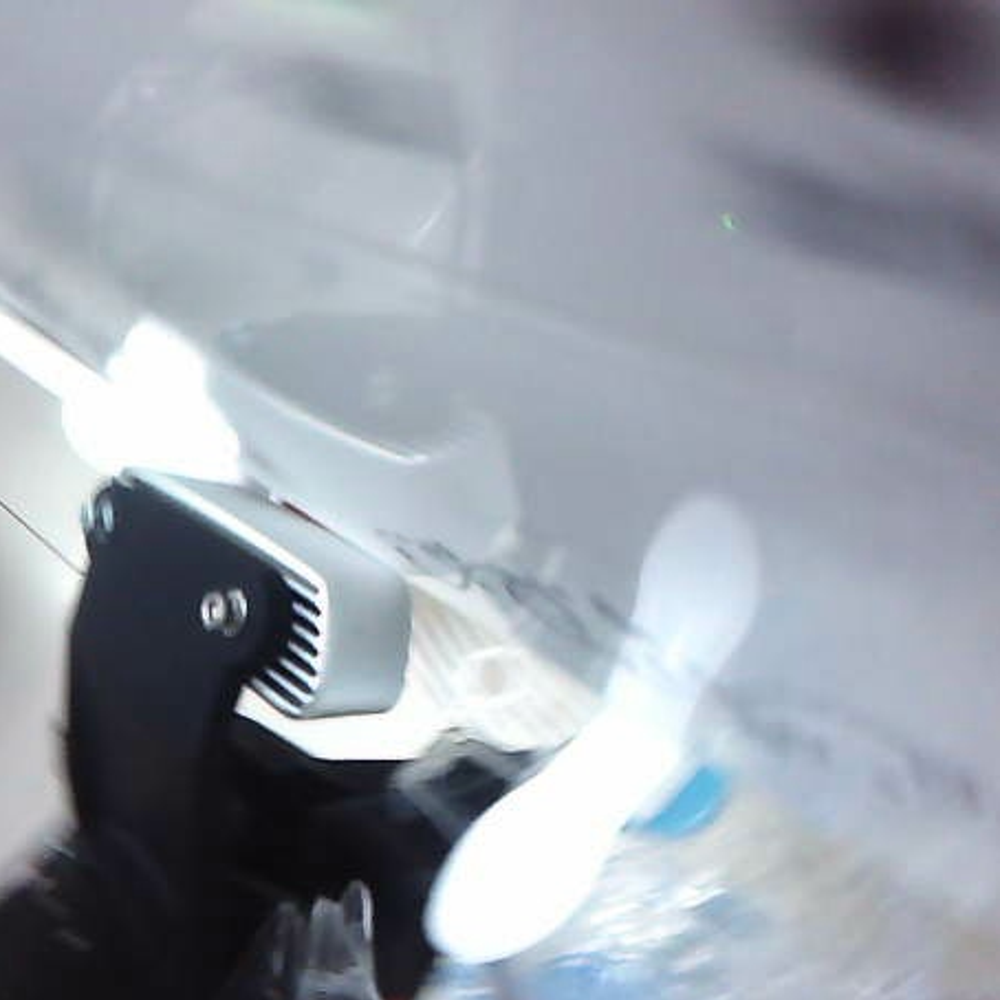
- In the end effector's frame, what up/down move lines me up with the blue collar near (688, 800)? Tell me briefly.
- It's 44 mm down.
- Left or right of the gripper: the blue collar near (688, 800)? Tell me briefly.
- That's right.
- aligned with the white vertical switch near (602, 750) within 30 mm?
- no
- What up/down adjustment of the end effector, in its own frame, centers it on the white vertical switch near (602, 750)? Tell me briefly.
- The gripper should go 32 mm down.
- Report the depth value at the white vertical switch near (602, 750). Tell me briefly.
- Looks like 159 mm.
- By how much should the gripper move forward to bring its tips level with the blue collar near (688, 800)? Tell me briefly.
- Around 57 mm to go.
